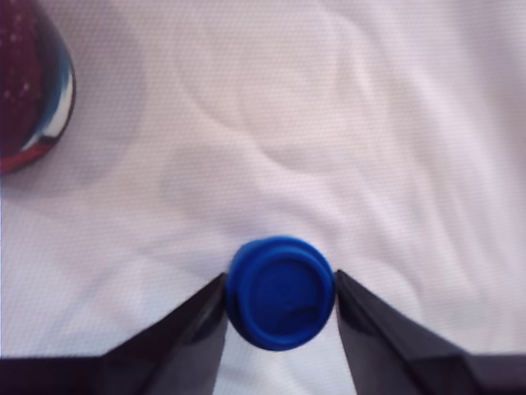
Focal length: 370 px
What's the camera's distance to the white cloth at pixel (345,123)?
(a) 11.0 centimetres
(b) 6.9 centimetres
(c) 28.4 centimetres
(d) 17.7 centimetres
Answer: (d)
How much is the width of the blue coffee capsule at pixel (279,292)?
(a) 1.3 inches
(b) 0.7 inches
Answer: (a)
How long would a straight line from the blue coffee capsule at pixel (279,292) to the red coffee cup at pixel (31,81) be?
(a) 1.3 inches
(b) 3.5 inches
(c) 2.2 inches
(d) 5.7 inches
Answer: (b)
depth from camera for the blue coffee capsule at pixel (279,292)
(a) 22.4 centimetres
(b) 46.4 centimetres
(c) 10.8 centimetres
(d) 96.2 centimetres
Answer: (c)
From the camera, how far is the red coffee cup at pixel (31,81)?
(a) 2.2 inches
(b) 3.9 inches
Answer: (b)
